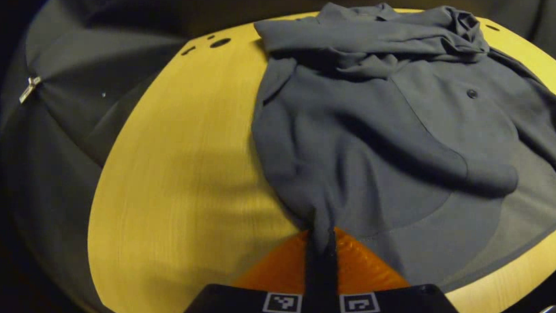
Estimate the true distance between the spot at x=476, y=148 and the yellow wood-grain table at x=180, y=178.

28.2 centimeters

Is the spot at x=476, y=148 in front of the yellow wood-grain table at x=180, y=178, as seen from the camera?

Yep

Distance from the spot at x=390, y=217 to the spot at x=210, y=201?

14.4 centimeters

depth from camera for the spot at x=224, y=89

30.1 centimeters

